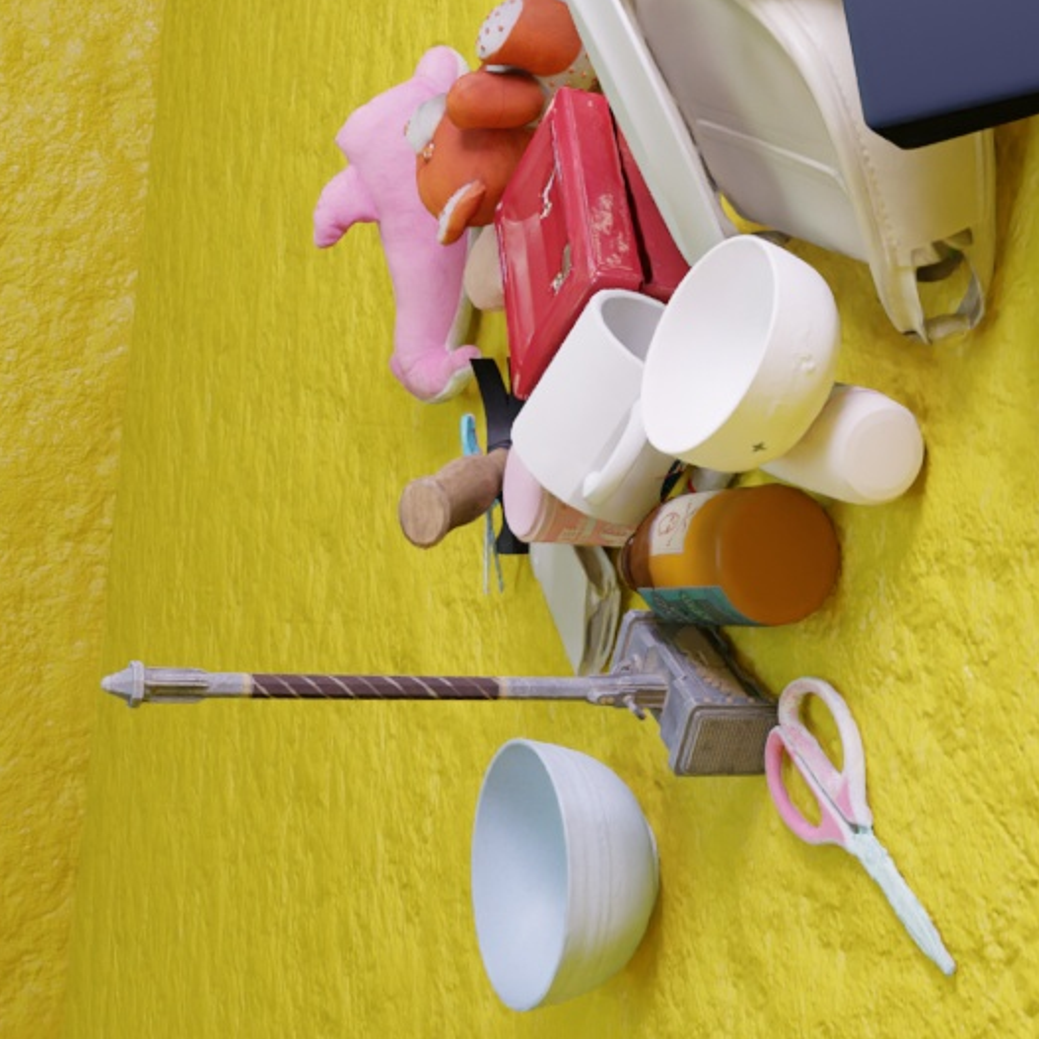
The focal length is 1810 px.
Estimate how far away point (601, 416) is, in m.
0.908
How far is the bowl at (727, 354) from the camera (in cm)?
80.3
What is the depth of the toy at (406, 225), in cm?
133.4
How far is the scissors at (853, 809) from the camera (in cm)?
81.6
